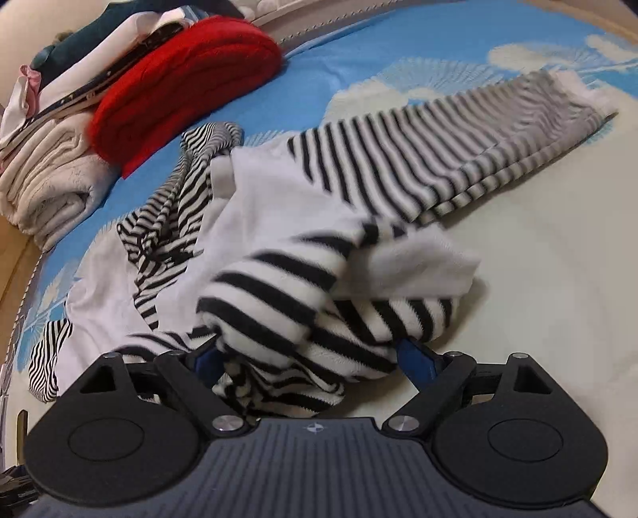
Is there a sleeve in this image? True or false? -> True.
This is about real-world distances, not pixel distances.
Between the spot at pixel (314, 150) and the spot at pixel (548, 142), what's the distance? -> Straight line: 240 mm.
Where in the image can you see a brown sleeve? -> I can't find the brown sleeve in this picture.
